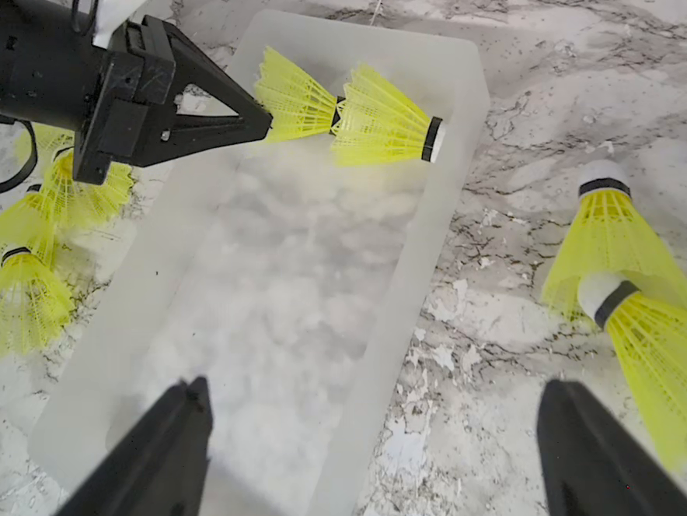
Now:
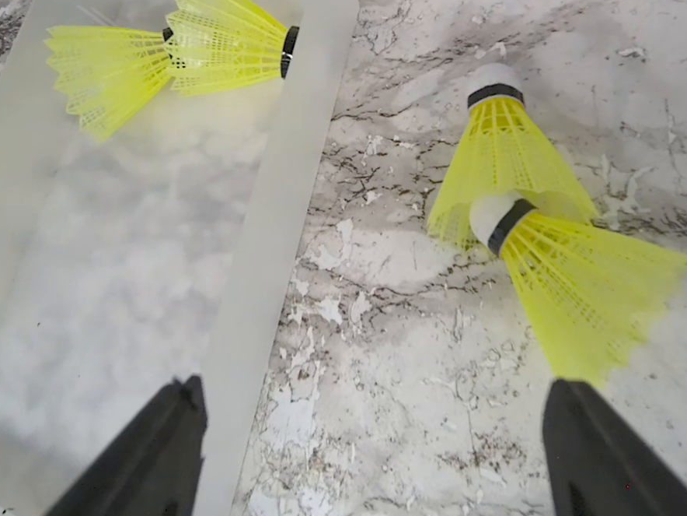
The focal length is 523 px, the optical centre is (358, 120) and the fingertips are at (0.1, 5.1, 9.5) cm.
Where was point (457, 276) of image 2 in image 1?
[561, 342]
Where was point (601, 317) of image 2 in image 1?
out of view
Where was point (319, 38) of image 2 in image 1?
[459, 130]
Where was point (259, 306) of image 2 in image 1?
[389, 346]
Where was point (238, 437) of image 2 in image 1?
[361, 458]
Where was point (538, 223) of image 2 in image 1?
[642, 304]
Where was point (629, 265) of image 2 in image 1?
out of view
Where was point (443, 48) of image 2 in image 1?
[555, 141]
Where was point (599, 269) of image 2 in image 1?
out of view
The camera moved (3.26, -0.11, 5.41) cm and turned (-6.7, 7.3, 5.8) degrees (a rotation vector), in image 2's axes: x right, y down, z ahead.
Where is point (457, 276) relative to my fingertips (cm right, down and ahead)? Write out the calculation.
Match in image 1: (561, 342)
Lens distortion: small
With the camera's turn undone = (561, 342) rotated by (6.7, -7.3, -5.8) degrees = (498, 249)
Disparity in x = 498 - 457 = 41 px
Pixels from centre = 498 - 358 = 140 px
Depth = (focal length × move right - pixels from centre × move ahead) / disparity = (523 × 3.26 - 140 × 5.41) / 41 = (1704.98 - 757.4) / 41 = 947.58 / 41 = 23.1 cm
Right of the camera ≈ 4.3 cm
Down from the camera ≈ 6.4 cm
Offset = (right, down, depth) - fingertips = (4.3, 6.4, 23.1) - (0.1, 5.1, 9.5) = (4.2, 1.3, 13.6) cm
Would closing now pinch that exact spot? no
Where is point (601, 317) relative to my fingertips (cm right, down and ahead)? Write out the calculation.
Match in image 1: out of view, so can't triangulate
Depth ≈ 18.5 cm
Right of the camera ≈ 8.6 cm
Down from the camera ≈ 6.5 cm
Offset = (right, down, depth) - fingertips = (8.6, 6.5, 18.5) - (0.1, 5.1, 9.5) = (8.5, 1.4, 9.0) cm
Would closing now pinch that exact spot? no
